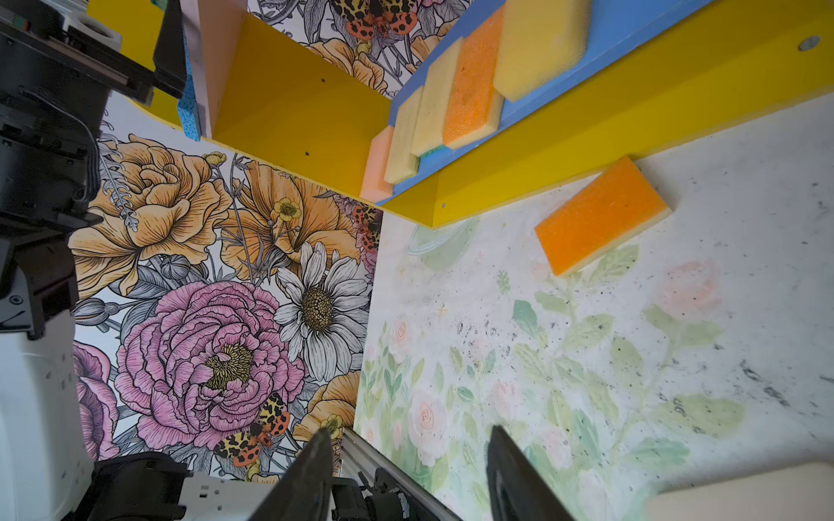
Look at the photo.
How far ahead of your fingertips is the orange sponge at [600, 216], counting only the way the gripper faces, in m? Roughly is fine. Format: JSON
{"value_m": 0.24}
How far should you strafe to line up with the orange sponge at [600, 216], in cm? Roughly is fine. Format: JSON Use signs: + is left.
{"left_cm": -21}
